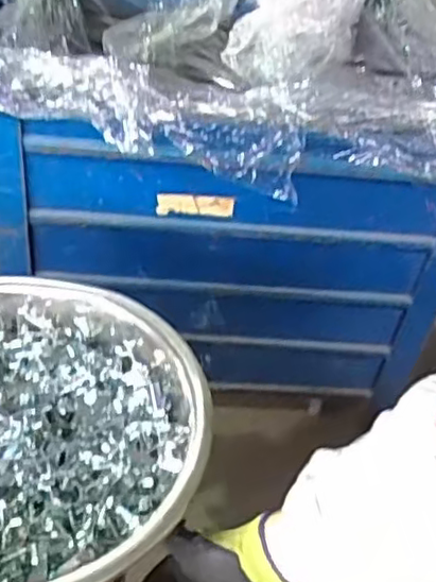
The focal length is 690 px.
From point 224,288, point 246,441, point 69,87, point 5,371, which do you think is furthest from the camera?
point 246,441

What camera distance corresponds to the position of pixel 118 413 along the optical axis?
0.684 meters

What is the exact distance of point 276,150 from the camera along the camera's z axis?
3.501 ft

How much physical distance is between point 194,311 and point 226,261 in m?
0.124

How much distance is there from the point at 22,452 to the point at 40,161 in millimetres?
540

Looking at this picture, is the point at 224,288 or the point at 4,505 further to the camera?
the point at 224,288

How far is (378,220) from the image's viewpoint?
1.172 meters

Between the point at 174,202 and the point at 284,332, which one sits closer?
the point at 174,202

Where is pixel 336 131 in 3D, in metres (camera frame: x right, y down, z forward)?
(0.181, -0.244, 1.067)

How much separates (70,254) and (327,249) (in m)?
0.443

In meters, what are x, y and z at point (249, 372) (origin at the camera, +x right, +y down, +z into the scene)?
(0.064, 0.165, 1.385)

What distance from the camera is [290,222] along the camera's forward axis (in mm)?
1156

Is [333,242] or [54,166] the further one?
[333,242]

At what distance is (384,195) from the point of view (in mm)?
1141

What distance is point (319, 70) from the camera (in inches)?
60.49

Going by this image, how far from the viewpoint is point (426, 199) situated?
115.2 centimetres

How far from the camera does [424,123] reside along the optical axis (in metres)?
1.091

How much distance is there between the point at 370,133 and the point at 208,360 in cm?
53.4

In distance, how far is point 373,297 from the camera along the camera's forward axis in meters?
1.291

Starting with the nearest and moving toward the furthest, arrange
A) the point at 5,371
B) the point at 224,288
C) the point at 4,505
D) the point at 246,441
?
the point at 4,505
the point at 5,371
the point at 224,288
the point at 246,441

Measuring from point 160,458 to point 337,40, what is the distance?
4.036ft

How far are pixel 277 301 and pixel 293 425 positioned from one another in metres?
0.417

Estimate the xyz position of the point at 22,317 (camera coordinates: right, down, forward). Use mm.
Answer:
(-216, 29, 752)
